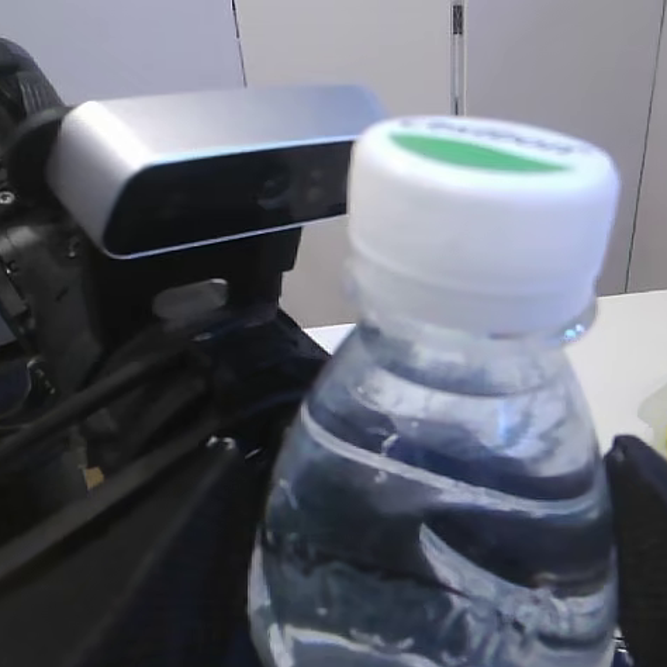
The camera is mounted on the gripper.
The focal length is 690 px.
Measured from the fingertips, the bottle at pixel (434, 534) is 0.037 meters away.
